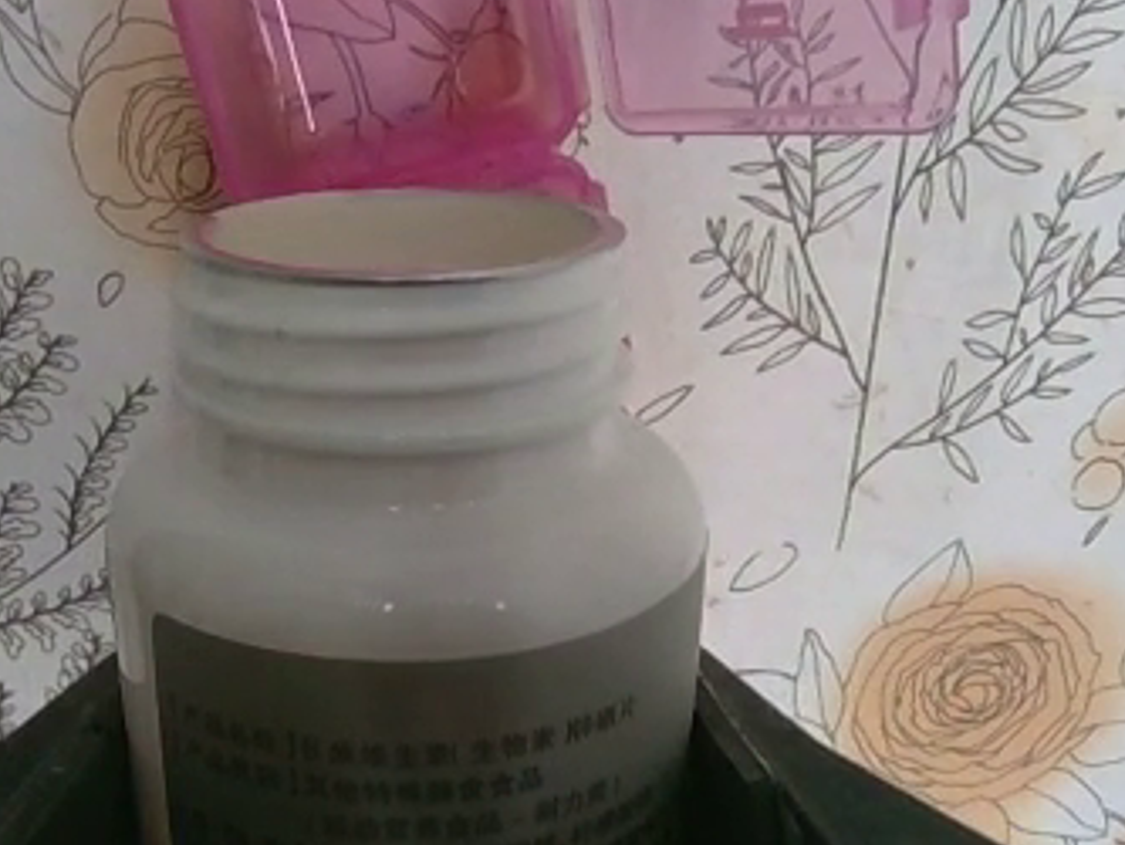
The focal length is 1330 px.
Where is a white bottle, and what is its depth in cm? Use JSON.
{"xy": [410, 566], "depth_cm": 9.2}
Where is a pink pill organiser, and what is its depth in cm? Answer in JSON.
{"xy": [380, 1], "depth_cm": 15.1}
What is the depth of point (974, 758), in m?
0.21
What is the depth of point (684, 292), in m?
0.17
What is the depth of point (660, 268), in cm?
16.9
